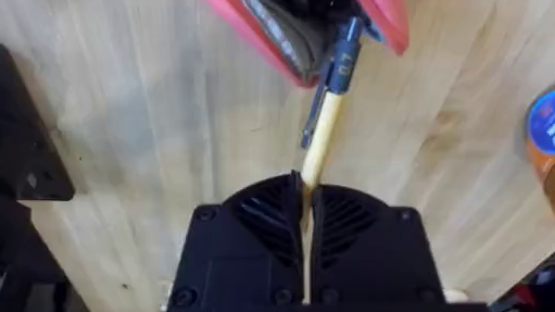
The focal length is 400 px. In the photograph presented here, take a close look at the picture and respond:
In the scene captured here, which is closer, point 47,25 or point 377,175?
point 47,25

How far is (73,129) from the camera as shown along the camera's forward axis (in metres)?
0.399

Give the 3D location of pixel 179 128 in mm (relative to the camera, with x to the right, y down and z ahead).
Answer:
(-96, -27, 399)

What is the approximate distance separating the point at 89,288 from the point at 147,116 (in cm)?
41.2

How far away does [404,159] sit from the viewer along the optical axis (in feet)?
1.444

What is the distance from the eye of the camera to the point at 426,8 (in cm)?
30.8

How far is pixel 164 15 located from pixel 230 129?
12.7 centimetres

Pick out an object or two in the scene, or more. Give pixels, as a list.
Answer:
- pen (324,129)

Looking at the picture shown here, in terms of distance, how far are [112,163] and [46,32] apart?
0.509 feet

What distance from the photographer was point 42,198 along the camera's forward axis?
45.9 centimetres

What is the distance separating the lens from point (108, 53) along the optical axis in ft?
1.104

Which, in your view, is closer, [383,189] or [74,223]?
[383,189]

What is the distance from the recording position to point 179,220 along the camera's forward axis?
518 mm

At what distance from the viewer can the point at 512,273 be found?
675 millimetres

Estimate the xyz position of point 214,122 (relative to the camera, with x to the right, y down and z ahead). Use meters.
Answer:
(-0.061, -0.033, 0.393)

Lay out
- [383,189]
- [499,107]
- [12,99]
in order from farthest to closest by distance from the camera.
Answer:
[383,189]
[499,107]
[12,99]

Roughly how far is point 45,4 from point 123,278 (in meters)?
0.455

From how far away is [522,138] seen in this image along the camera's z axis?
1.378 feet
